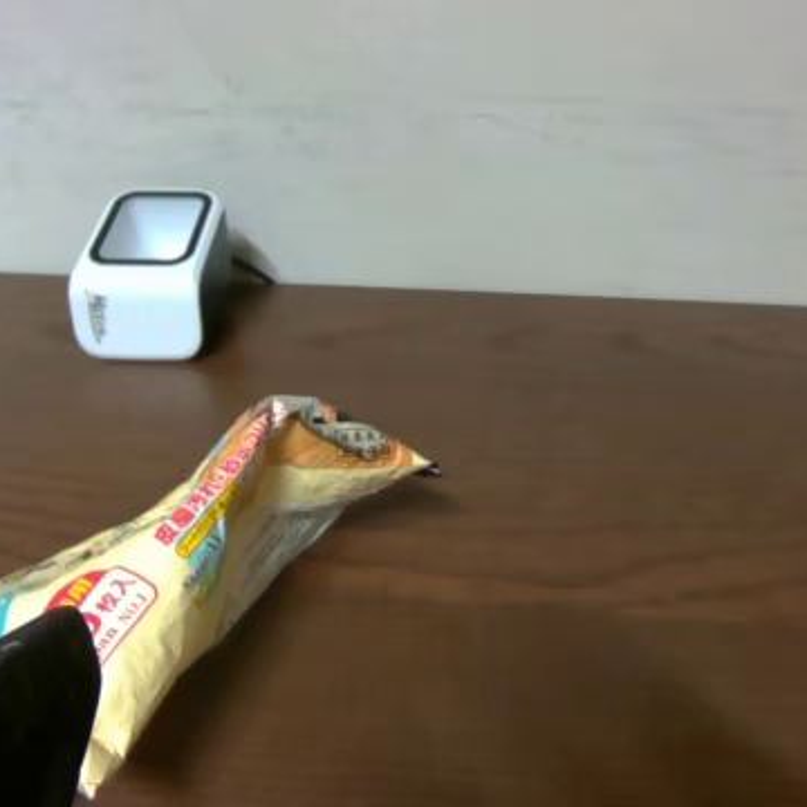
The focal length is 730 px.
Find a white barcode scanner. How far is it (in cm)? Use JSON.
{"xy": [153, 261], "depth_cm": 48.4}
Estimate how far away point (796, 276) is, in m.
0.588
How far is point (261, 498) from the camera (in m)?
0.290
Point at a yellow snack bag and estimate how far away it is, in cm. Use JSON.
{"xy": [162, 579], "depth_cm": 23.4}
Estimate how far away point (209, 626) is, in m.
0.251
